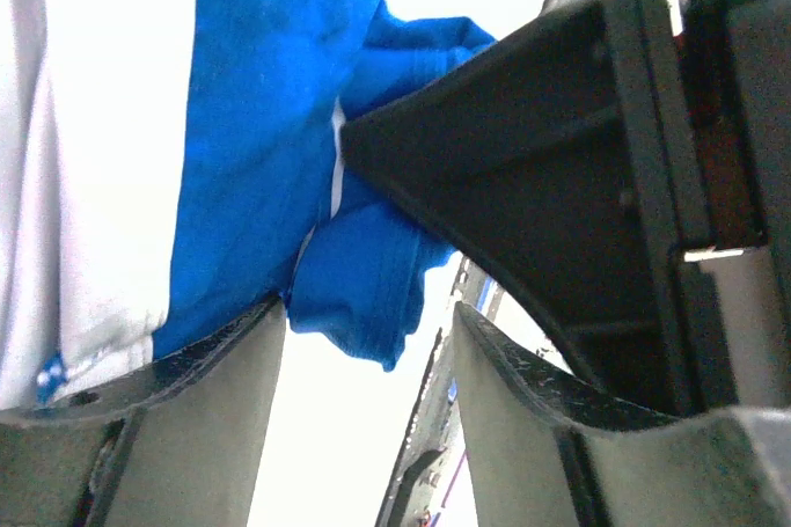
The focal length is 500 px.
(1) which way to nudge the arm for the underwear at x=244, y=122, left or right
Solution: Easy: left.
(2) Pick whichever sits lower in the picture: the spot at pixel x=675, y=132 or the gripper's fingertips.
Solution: In the picture, the gripper's fingertips appear lower than the spot at pixel x=675, y=132.
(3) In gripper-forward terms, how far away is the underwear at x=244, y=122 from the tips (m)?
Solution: About 0.010 m along the axis.
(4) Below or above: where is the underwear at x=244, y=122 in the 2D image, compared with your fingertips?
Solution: In the 2D image, the underwear at x=244, y=122 is above the fingertips.
